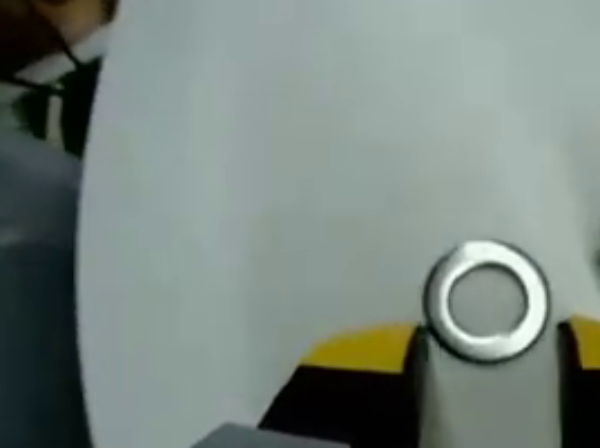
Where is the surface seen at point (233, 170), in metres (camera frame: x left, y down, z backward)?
(0.026, -0.019, -0.180)

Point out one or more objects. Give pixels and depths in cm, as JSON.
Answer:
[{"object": "washer", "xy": [491, 299], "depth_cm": 12.7}]

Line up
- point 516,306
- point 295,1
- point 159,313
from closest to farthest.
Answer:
point 516,306, point 159,313, point 295,1

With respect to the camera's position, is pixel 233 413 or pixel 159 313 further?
pixel 159 313

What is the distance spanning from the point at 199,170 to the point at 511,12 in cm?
14.0

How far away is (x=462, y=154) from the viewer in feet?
0.480

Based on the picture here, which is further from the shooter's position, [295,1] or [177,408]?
[295,1]

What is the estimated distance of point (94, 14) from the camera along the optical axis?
20.31 inches

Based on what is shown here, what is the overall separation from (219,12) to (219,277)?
0.136 metres

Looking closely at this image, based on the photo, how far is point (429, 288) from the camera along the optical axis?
13.5 centimetres

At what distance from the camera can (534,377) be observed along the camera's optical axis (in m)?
0.115

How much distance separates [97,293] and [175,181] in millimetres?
58

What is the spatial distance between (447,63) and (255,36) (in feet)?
0.302

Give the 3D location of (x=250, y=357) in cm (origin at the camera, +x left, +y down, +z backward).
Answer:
(1.8, 4.3, -15.0)

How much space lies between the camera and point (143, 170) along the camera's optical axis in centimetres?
19.9

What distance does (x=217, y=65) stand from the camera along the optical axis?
0.207m

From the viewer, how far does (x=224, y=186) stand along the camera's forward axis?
0.585ft

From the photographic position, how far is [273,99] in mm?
186
